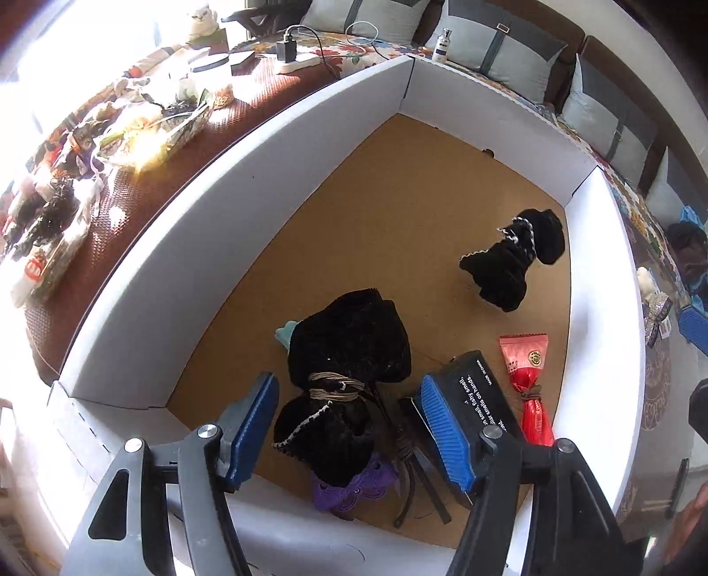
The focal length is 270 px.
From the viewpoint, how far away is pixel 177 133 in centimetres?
29.9

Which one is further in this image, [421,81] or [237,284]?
[421,81]

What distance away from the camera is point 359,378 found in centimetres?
13.3

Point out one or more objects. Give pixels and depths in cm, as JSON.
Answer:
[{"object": "white-walled tray", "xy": [266, 146], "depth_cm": 13.4}, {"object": "tied black pouch", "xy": [350, 355], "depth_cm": 13.7}]

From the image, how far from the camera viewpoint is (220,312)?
7.27 inches

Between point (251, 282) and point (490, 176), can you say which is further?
point (490, 176)

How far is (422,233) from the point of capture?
232 mm

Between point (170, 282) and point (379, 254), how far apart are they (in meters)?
0.156

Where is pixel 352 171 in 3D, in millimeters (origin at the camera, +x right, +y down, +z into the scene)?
(6, -138, 253)

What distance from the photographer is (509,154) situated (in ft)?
0.946

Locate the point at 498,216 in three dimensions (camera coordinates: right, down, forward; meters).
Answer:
(0.169, -0.101, 0.257)

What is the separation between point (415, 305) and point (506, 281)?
7.3 centimetres

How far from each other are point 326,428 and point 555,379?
0.715ft

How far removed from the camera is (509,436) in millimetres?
66

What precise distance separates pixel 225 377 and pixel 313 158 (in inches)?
7.04

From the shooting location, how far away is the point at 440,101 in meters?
0.275

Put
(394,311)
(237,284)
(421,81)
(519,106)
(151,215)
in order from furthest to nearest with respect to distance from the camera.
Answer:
(151,215) > (421,81) > (519,106) > (237,284) > (394,311)

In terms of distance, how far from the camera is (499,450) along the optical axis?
0.061 metres
